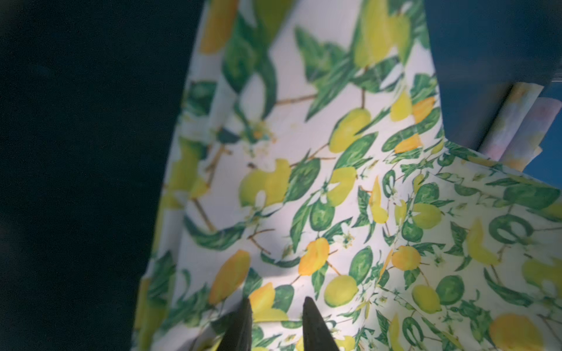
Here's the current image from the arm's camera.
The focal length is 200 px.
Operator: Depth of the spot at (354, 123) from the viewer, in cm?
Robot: 7.8 cm
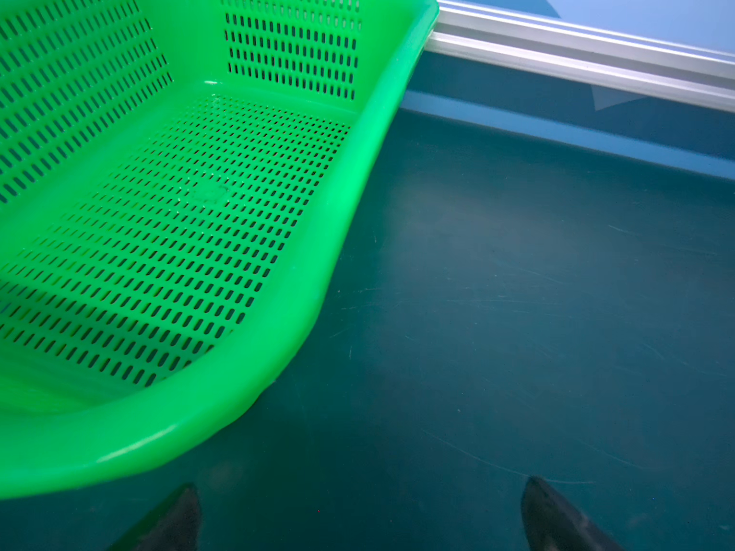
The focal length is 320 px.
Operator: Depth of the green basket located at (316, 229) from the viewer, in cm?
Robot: 9.5 cm
